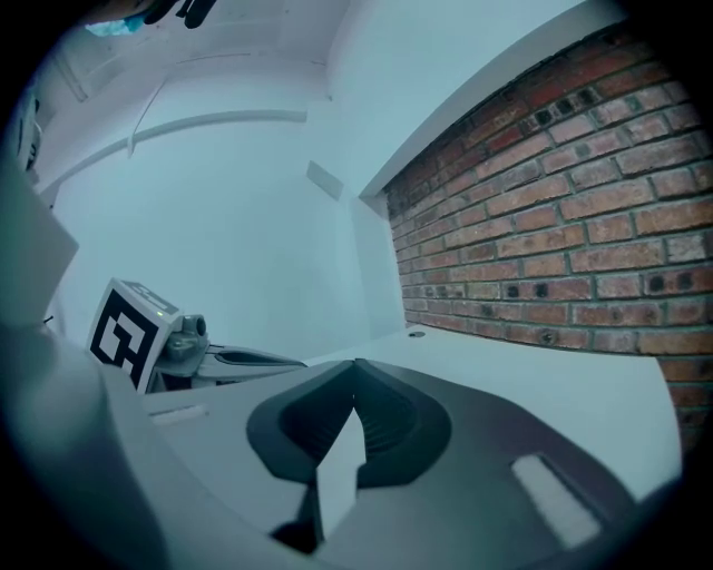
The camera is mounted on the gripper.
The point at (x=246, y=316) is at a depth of 68.9 centimetres.
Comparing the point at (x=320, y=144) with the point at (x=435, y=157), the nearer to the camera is the point at (x=435, y=157).
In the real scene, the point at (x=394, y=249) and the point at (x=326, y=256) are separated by 34.2 centimetres, point to point.
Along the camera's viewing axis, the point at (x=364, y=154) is 63.5 centimetres out.
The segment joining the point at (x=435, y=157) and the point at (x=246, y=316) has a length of 101.8 centimetres.
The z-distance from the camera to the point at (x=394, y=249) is 81.6 centimetres.
